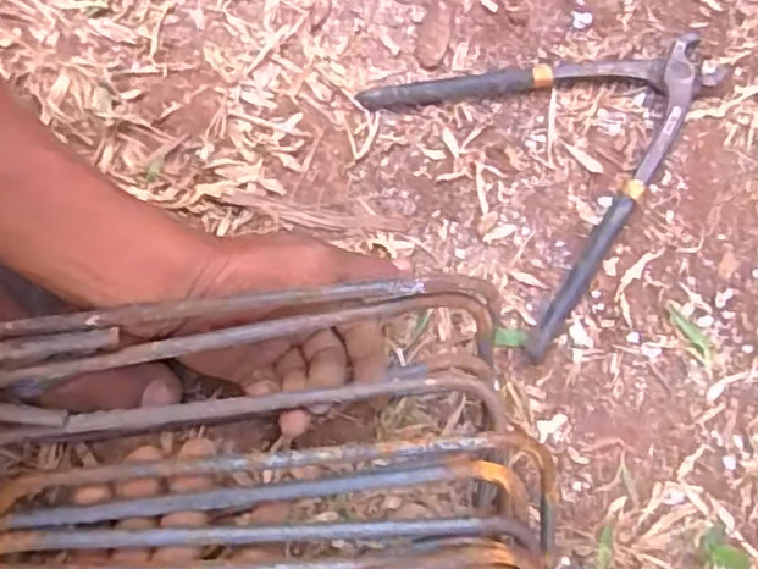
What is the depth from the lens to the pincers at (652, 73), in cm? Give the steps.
Opposite edges: (364, 91), (543, 359)
Actual size across the line of sight ≈ 19.9 cm
Size in the image = √((543 - 364)² + (359 - 91)²) = 322 px
Focal length ≈ 780 px
Distance from the camera = focal length × actual size / size in the image = 780 × 19.9 / 322 = 48.2 cm
